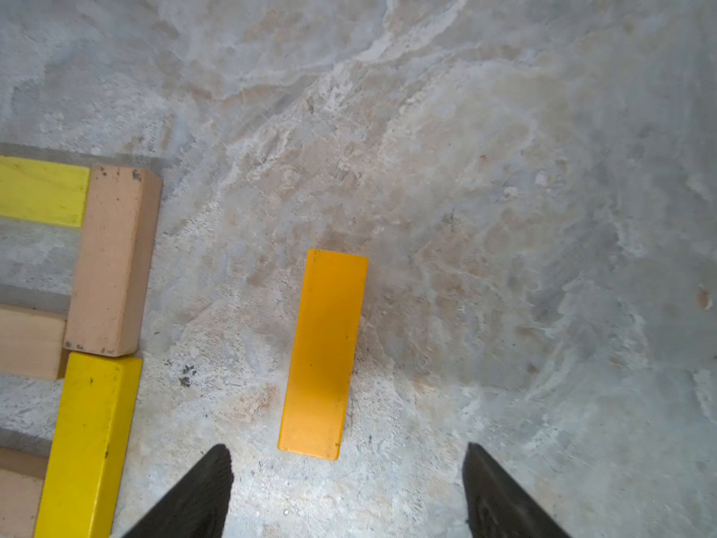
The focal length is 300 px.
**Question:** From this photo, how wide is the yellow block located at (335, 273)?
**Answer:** About 1.2 in across.

